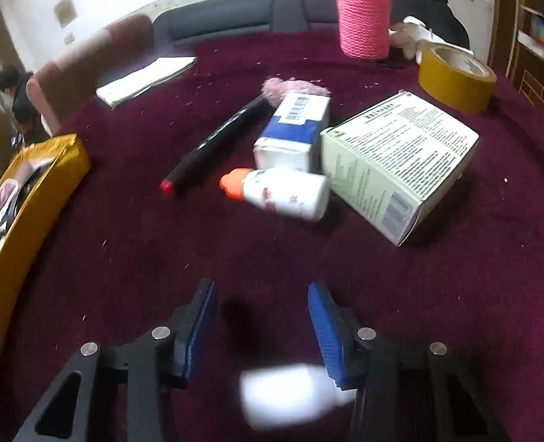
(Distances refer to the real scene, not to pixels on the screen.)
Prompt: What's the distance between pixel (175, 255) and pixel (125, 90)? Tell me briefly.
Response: The distance of pixel (175, 255) from pixel (125, 90) is about 39.1 centimeters.

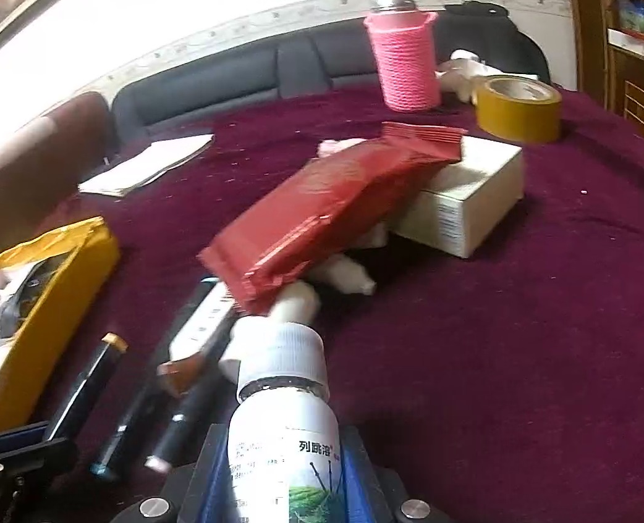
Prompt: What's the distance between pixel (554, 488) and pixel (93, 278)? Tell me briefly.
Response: The distance of pixel (554, 488) from pixel (93, 278) is about 35.4 centimeters.

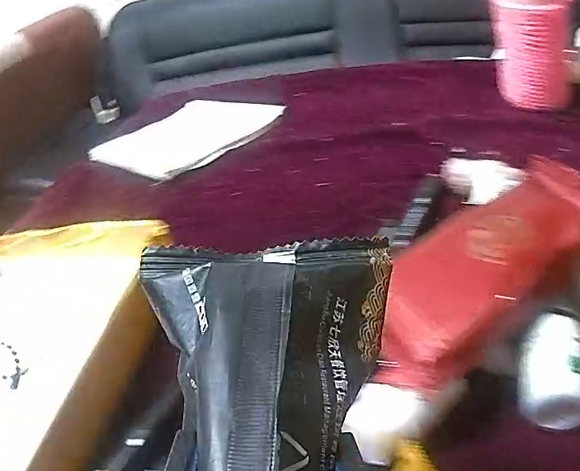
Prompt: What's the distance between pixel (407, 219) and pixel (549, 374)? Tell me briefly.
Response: The distance of pixel (407, 219) from pixel (549, 374) is about 16.8 centimeters.

